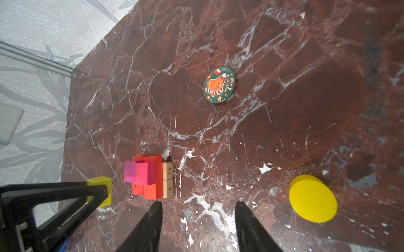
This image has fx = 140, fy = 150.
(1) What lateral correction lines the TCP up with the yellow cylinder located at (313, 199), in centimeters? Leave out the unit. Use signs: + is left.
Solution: -9.4
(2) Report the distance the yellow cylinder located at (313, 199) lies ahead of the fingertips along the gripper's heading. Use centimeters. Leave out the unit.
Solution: 1.4
